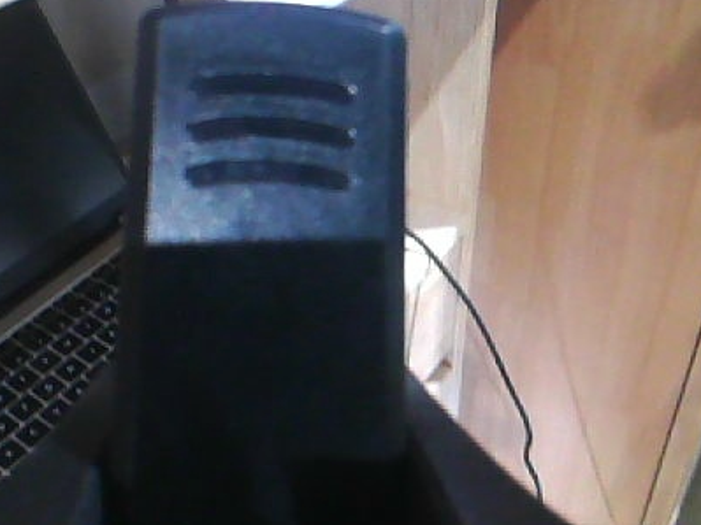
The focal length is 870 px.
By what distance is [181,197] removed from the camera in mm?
93

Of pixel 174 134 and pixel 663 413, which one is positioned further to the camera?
pixel 663 413

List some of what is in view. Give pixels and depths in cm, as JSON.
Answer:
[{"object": "stapler", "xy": [266, 171], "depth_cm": 9.5}]

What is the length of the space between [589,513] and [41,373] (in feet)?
2.530

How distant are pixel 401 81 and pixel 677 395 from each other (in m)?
0.891

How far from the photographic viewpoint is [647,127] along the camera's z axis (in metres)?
0.755

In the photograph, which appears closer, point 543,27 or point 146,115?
point 146,115

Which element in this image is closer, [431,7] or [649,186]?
[431,7]

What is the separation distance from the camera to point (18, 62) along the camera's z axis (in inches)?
23.93

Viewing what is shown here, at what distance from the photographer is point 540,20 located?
749 millimetres

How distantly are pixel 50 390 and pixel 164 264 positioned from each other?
50.0cm

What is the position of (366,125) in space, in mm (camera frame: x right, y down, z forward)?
(2, -16, 99)

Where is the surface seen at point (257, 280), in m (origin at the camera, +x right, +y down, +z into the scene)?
(-0.010, 0.002, 0.093)

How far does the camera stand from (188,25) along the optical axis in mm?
99

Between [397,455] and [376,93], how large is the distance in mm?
40

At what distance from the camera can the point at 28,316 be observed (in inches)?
23.64

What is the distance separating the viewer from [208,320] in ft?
0.300

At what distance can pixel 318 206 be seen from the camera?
95 millimetres
